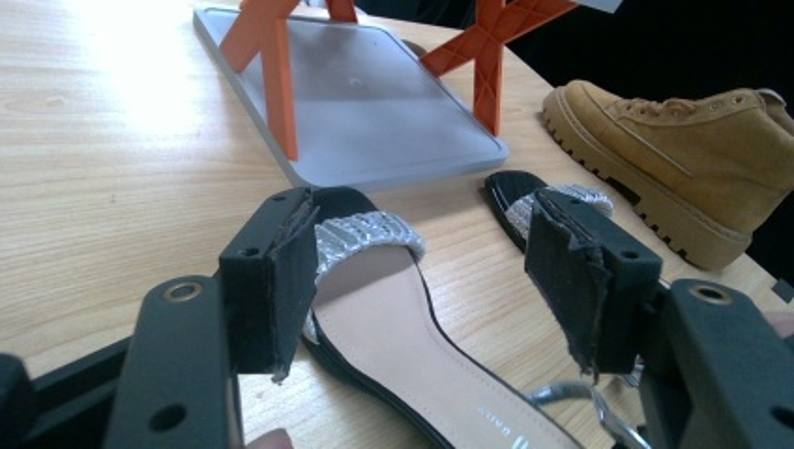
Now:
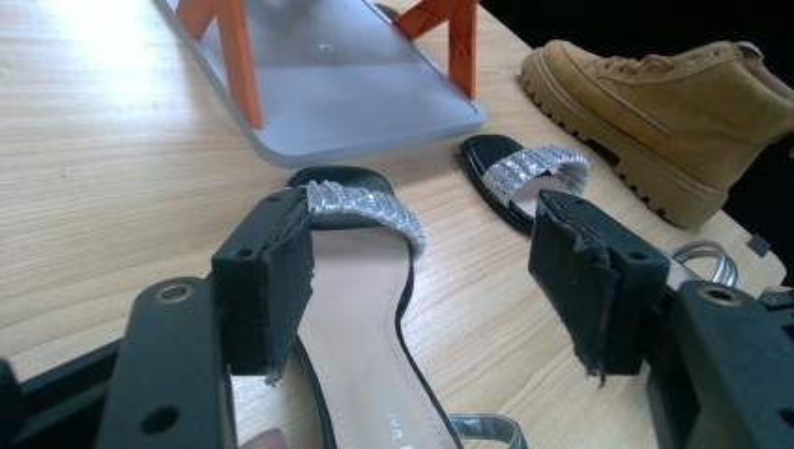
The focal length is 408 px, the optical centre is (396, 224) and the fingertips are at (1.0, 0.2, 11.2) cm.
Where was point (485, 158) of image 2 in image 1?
[510, 193]
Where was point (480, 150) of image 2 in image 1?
[504, 186]
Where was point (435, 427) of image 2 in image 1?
out of view
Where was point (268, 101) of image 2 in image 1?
[302, 133]
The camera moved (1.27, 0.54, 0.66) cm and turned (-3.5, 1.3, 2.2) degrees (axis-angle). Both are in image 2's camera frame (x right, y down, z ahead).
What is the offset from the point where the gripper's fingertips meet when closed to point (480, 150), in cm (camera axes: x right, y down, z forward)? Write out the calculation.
Match in image 1: (504, 186)
Lens distortion: small
With the camera's turn undone = (504, 186) rotated by (3.5, -1.3, -2.2) degrees = (493, 157)
Shift in x = 493 − 480 = 13 px
Pixels from centre = 493 − 396 = 97 px
Depth = (focal length × move right − pixels from centre × move ahead) ÷ shift = (408 × 1.27 − 97 × 0.66) ÷ 13 = (518.16 − 64.02) ÷ 13 = 454.14 ÷ 13 = 34.9 cm
Right of the camera = (x − centre x) × depth ÷ focal length = (480 − 396) × 34.9 ÷ 408 = 7.2 cm
Down from the camera = (y − centre y) × depth ÷ focal length = (150 − 224) × 34.9 ÷ 408 = -6.3 cm
From the fingertips = (right, down, depth) − fingertips = (7.2, -6.3, 34.9) − (1.0, 0.2, 11.2) = (6.2, -6.5, 23.7) cm
Would closing now pinch that exact spot? no
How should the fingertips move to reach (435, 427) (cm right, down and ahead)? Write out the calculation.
Match in image 1: out of view, so can't triangulate
Depth ≈ 15.7 cm
Right of the camera = (x − centre x) × depth ÷ focal length = (435 − 396) × 15.7 ÷ 408 = 1.5 cm
Down from the camera = (y − centre y) × depth ÷ focal length = (427 − 224) × 15.7 ÷ 408 = 7.8 cm
From the fingertips = (right, down, depth) − fingertips = (1.5, 7.8, 15.7) − (1.0, 0.2, 11.2) = (0.5, 7.6, 4.5) cm
Would closing now pinch that exact spot? no
